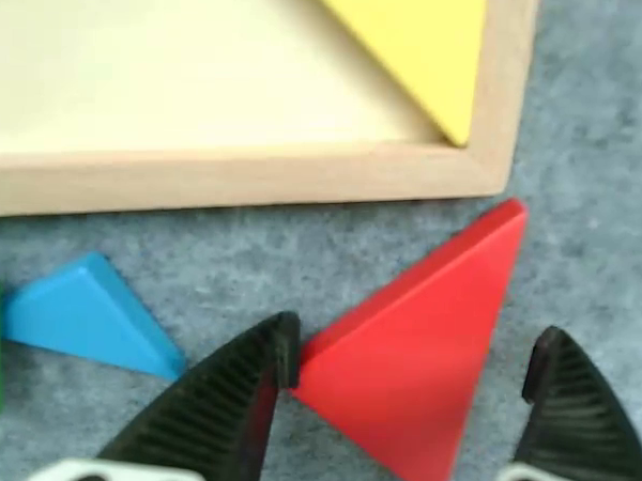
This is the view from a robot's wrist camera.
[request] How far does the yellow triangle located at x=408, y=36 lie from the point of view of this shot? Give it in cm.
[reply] 7.9 centimeters from the camera.
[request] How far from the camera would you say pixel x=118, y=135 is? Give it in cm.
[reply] About 9.2 centimeters.
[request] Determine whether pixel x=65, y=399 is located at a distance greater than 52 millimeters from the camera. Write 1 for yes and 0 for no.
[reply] 1
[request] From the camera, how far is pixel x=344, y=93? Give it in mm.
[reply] Looks like 90 millimeters.
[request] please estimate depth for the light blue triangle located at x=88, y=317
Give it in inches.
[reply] Its depth is about 4.1 inches.
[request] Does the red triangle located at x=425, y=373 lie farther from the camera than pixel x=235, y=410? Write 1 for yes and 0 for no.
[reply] 1
